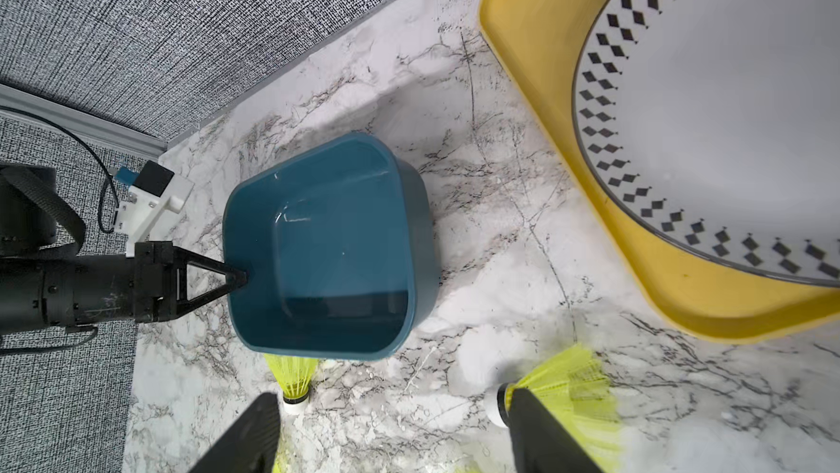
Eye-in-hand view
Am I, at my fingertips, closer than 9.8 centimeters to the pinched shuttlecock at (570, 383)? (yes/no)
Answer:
No.
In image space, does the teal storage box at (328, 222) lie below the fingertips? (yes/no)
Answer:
No.
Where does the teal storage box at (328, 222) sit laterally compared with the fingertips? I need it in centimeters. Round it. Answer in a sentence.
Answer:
The TCP must translate sideways to align with the teal storage box at (328, 222), by 7 centimeters to the left.
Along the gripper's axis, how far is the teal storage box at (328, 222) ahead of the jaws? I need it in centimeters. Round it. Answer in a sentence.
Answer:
Looking down the gripper's axis, the fingertips are behind the teal storage box at (328, 222) by 26 centimeters.
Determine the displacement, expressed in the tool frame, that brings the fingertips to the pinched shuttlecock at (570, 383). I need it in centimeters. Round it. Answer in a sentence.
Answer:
Measured from the fingertips in the gripper's own frame, the pinched shuttlecock at (570, 383) lies 12 centimeters to the right, 10 centimeters down and 9 centimeters forward.
